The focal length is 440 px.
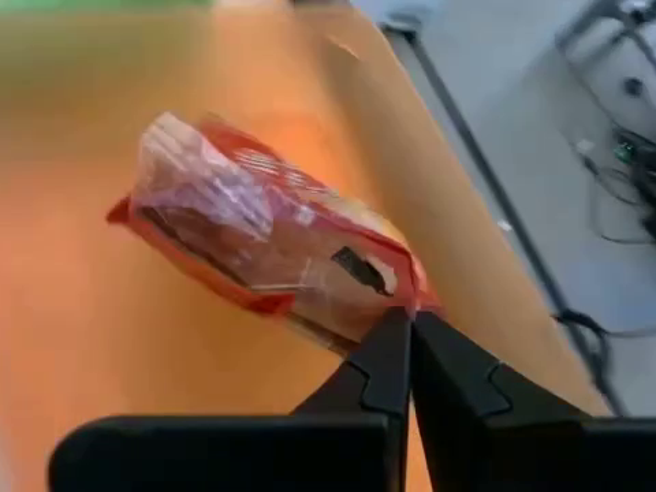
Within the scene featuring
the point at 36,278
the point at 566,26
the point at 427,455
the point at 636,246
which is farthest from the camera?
the point at 566,26

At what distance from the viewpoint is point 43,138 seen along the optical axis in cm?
20.8

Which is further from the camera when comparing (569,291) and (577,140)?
(577,140)

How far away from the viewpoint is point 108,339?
18.5 centimetres

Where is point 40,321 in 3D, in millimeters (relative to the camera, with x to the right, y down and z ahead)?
(-111, 29, 179)

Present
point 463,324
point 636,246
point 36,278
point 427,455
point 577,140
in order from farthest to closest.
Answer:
point 577,140, point 636,246, point 463,324, point 36,278, point 427,455

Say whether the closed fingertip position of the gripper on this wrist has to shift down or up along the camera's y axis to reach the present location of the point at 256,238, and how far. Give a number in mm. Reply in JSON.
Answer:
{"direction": "up", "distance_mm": 21}

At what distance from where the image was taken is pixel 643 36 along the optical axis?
214.9 cm

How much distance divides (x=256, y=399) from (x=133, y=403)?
0.048m

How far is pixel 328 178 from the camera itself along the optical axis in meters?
0.254

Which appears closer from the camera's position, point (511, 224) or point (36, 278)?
point (36, 278)

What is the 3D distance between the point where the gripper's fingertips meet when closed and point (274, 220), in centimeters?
4.1

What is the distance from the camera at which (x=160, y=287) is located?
0.656 ft

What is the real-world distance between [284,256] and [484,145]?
1.697 metres

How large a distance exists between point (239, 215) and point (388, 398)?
65mm

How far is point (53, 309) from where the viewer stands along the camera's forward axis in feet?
0.599

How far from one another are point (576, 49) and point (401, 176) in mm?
2588

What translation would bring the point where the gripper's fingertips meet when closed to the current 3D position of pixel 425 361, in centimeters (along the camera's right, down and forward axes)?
(-0.1, 0.3, -2.5)

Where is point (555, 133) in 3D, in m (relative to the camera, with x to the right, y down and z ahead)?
(0.994, -0.492, 1.855)

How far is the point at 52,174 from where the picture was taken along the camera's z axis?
0.203 meters

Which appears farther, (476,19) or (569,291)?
(476,19)

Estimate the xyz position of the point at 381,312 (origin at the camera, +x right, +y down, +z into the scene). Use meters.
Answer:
(0.013, 0.016, 0.107)

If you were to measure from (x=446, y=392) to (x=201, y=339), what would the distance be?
0.147m

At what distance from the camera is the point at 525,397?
61mm

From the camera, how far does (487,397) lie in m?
0.061

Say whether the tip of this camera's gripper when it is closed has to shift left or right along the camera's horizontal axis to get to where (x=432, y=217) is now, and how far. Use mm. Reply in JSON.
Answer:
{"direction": "right", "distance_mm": 35}
